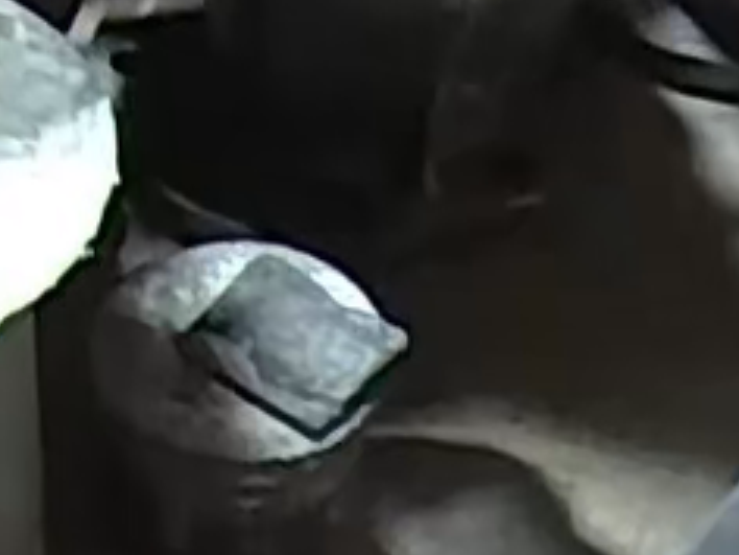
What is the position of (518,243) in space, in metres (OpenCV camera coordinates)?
(0.056, -0.013, 0.701)

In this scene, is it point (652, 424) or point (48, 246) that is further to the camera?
point (652, 424)

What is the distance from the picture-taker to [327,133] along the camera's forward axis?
664 millimetres

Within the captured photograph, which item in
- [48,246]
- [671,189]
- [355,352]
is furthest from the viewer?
[671,189]

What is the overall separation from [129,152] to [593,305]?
0.191 meters

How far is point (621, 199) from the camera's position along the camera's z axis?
28.00 inches

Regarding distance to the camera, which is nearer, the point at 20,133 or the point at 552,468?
the point at 20,133

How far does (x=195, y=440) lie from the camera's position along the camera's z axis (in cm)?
52.1

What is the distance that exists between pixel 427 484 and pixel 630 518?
70 mm

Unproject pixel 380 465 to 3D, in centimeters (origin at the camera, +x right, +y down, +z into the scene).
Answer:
(0.4, 6.6, 63.7)

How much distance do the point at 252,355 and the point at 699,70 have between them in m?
0.313

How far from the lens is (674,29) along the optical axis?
784 mm

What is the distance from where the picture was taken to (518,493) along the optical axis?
2.071ft

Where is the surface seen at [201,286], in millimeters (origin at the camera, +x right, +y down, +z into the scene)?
(-52, 3, 561)

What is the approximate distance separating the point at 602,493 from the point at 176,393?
17.4 cm

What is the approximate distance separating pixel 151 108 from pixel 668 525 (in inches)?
10.05

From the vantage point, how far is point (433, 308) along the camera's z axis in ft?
2.238

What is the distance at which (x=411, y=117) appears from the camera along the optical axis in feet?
2.198

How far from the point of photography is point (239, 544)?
0.551 metres

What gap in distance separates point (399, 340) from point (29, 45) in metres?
0.151

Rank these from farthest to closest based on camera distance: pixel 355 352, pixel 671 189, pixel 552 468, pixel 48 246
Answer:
1. pixel 671 189
2. pixel 552 468
3. pixel 355 352
4. pixel 48 246

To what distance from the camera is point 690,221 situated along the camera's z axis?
0.722 meters

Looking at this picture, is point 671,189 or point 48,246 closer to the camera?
point 48,246
